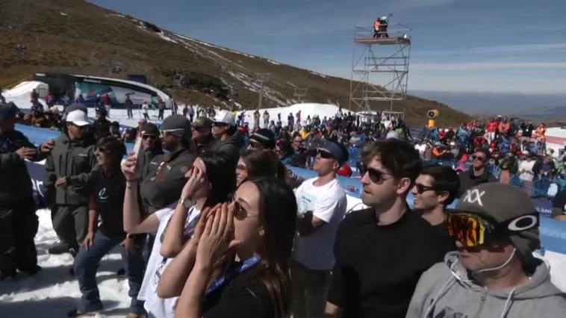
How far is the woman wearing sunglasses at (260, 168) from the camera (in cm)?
357.4
